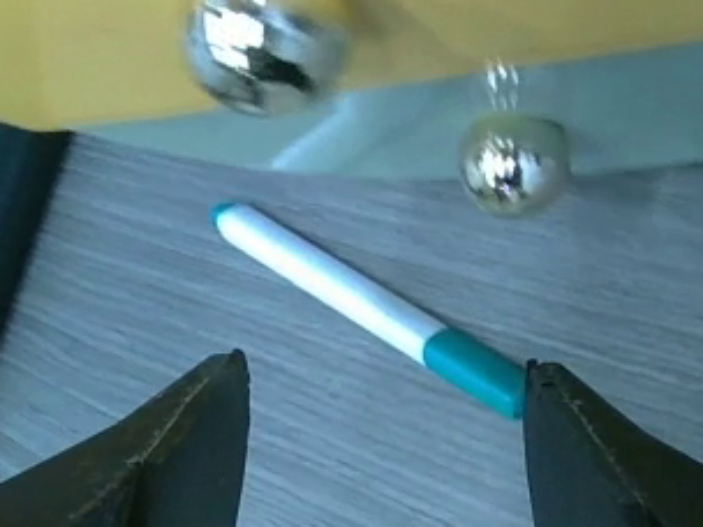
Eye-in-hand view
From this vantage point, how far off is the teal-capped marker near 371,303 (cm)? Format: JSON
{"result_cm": 25.6}
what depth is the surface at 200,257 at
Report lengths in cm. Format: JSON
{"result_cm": 30.7}
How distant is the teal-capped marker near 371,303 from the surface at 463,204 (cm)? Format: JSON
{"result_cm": 3.8}
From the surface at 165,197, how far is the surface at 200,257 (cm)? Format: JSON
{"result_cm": 2.9}
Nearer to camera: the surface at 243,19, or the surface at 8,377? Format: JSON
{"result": "surface at 243,19"}
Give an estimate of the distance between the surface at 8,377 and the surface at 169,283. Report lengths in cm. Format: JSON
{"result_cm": 8.9}
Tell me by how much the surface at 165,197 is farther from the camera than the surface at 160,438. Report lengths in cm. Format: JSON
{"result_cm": 21.4}
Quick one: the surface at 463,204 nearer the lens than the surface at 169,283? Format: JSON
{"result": true}
